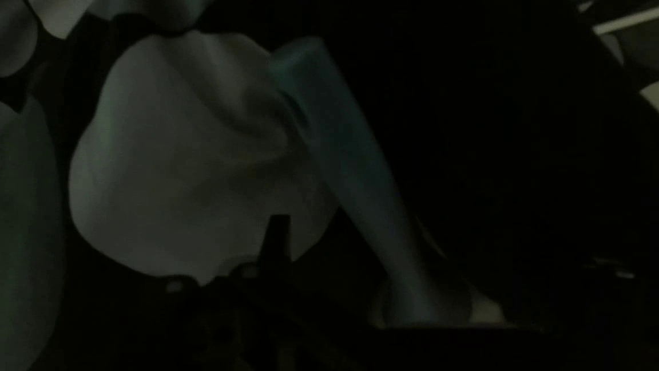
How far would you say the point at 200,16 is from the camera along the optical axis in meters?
0.145

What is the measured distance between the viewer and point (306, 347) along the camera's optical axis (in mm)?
88

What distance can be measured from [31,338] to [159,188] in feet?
0.249

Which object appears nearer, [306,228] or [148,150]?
[148,150]

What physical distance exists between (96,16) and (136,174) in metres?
0.057

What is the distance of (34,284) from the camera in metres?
0.149

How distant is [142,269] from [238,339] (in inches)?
2.23

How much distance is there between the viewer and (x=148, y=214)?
147 mm

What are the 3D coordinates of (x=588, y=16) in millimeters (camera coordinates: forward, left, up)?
(243, -148, 97)

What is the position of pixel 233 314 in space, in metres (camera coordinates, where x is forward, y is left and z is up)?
(0.113, 0.026, -0.035)

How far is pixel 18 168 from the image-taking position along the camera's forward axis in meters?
0.147

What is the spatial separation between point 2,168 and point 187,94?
7.4 centimetres

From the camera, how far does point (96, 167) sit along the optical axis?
139 millimetres

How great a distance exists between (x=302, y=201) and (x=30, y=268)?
0.333 ft

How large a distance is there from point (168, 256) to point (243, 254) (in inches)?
1.09

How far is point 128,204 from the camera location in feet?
0.471

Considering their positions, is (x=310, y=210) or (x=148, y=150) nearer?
(x=148, y=150)

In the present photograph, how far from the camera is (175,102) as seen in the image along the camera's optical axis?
0.465 feet

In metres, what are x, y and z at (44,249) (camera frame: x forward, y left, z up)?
(0.146, 0.100, -0.023)

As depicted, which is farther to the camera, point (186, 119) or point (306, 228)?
point (306, 228)

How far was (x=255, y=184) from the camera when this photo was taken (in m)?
0.164
